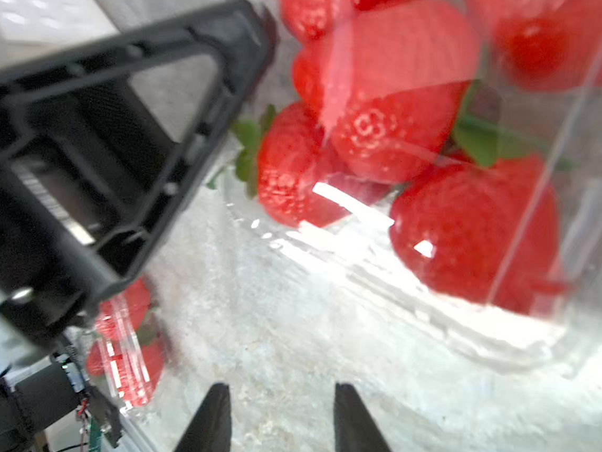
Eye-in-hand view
<question>I'm checking: the surface at 176,295 further than 38 cm from the camera?
Options: No | Yes</question>
<answer>No</answer>
<question>depth check: the surface at 569,361 vs the surface at 452,398, which is farther
Options: the surface at 452,398 | the surface at 569,361</question>
<answer>the surface at 452,398</answer>
<question>Tell which is farther away: the surface at 228,45 or the surface at 185,288.
Options: the surface at 185,288 | the surface at 228,45</question>
<answer>the surface at 185,288</answer>
<question>Determine whether the surface at 261,234 or the surface at 237,90 is closer to the camera.
Options: the surface at 261,234 | the surface at 237,90</question>
<answer>the surface at 237,90</answer>
<question>If you stretched a string from the surface at 176,295 straight to the surface at 261,234, how long would it be?
Options: 6 cm | 4 cm | 10 cm</question>
<answer>10 cm</answer>
